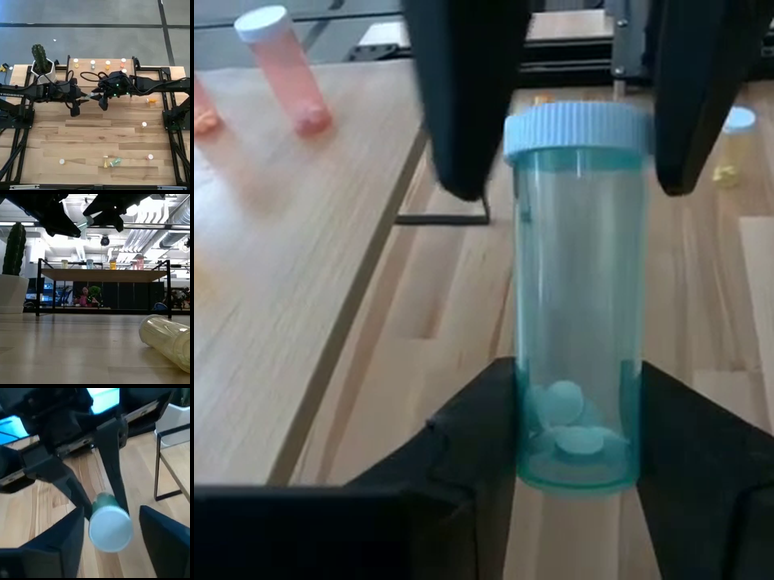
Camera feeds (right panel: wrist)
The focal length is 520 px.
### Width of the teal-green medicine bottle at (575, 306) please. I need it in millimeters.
approximately 22 millimeters

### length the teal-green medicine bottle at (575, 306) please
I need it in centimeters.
approximately 6.5 centimeters

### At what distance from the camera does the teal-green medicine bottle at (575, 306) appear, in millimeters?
approximately 90 millimeters

